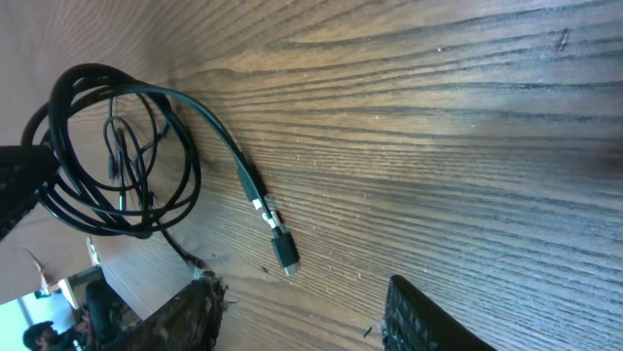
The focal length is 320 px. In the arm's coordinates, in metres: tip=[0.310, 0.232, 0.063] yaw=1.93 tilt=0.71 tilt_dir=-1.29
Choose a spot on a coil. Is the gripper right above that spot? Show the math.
Coil: at (107, 146)
Going straight down, the gripper lands at: (411, 205)
Offset right in the picture ≈ -0.410 m
Offset up in the picture ≈ -0.053 m, after correcting for the viewing angle (in raw pixels, the point is above the landing spot)
Picture right, in the arm's axes = (cos(yaw), sin(yaw)) = (cos(1.93), sin(1.93)) = (-0.352, 0.936)
Picture up, in the arm's axes = (-sin(yaw), cos(yaw)) = (-0.936, -0.352)
Move = offset right × picture right + offset up × picture up = -0.410 × (-0.352, 0.936) + (-0.053) × (-0.936, -0.352) = (0.194, -0.365) m
Target = tip + move = (0.310, 0.232) + (0.194, -0.365) = (0.504, -0.133) m
Distance to move = √(0.194² + (-0.365)²) = 0.413 m
Lined up (within 0.02 m)? 0.413 ≥ 0.02, so no
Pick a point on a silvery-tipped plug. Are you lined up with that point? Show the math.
Silvery-tipped plug: at (283, 255)
Going straight down, the gripper lands at: (411, 205)
Offset right in the picture ≈ -0.081 m
Offset up in the picture ≈ -0.065 m
Picture right, in the arm's axes = (cos(yaw), sin(yaw)) = (cos(1.93), sin(1.93)) = (-0.352, 0.936)
Picture up, in the arm's axes = (-sin(yaw), cos(yaw)) = (-0.936, -0.352)
Move = offset right × picture right + offset up × picture up = -0.081 × (-0.352, 0.936) + (-0.065) × (-0.936, -0.352) = (0.089, -0.053) m
Target = tip + move = (0.310, 0.232) + (0.089, -0.053) = (0.399, 0.179) m
Distance to move = √(0.089² + (-0.053)²) = 0.104 m
Lined up (within 0.02 m)? 0.104 ≥ 0.02, so no
